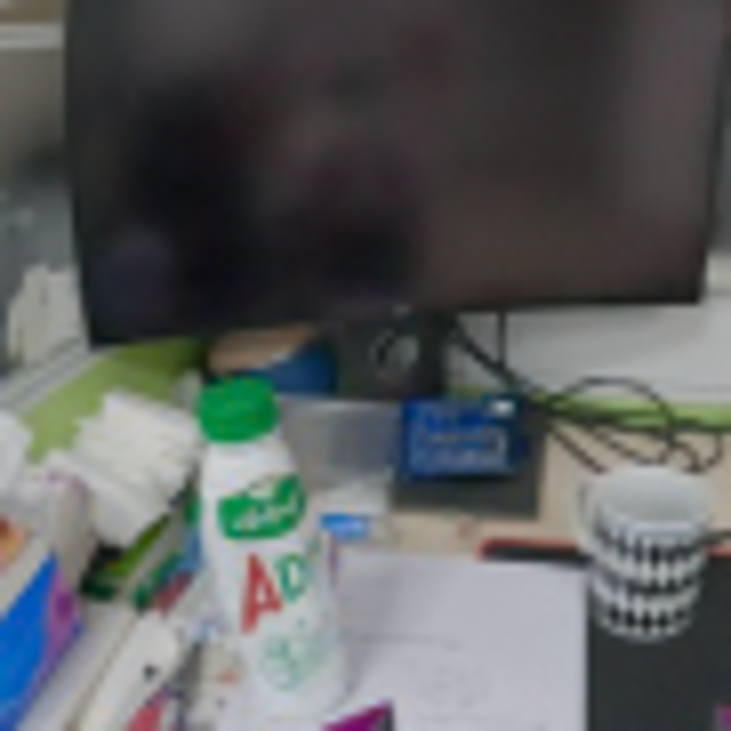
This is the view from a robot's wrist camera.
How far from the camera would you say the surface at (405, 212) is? In camera coordinates, the surface at (405, 212) has a depth of 54.0 cm.
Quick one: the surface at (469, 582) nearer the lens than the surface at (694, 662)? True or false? False.
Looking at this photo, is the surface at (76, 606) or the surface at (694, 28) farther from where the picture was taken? Measured from the camera, the farther of the surface at (76, 606) and the surface at (694, 28) is the surface at (694, 28).
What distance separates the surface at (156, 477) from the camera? Looking through the camera, the surface at (156, 477) is about 50.7 cm away.
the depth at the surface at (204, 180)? The surface at (204, 180) is at a depth of 51.7 cm.
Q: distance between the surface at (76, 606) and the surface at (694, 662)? distance from the surface at (76, 606) to the surface at (694, 662) is roughly 39.5 cm
